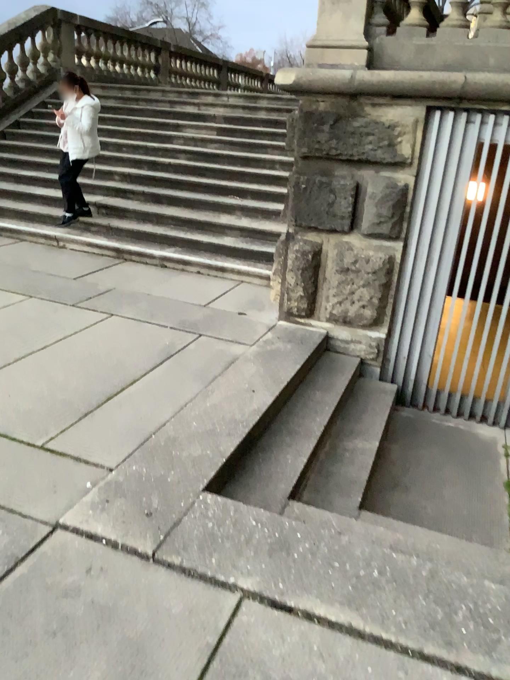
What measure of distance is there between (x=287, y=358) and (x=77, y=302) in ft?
5.84

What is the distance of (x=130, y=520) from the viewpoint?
2.15 meters

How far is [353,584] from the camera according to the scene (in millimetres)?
1930

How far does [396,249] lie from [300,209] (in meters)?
0.74

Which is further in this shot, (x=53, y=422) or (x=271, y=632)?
(x=53, y=422)

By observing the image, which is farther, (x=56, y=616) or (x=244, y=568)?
(x=244, y=568)

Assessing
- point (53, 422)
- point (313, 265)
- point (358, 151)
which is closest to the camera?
point (53, 422)

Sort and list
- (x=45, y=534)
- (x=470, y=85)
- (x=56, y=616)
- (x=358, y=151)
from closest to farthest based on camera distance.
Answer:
(x=56, y=616), (x=45, y=534), (x=470, y=85), (x=358, y=151)

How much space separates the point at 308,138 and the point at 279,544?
2811 millimetres

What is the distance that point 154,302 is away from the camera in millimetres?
4602

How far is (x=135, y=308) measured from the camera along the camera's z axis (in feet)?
14.6

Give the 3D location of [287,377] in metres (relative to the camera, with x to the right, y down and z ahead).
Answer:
(0.21, 0.28, 3.52)

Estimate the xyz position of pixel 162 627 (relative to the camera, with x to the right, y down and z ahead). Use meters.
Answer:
(-0.28, 0.90, 1.72)

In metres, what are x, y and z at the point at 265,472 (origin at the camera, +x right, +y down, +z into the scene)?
(0.06, 0.68, 2.74)

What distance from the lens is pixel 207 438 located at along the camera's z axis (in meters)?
2.75

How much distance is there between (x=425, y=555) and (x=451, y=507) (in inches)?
46.4

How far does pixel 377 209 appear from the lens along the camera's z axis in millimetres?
3887

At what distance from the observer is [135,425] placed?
2.81 m

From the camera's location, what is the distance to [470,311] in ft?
13.0

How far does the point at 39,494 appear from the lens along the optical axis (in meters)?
2.26

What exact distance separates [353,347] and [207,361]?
1.22 m

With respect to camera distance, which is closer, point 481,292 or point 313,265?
point 481,292

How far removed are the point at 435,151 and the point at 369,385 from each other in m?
1.69
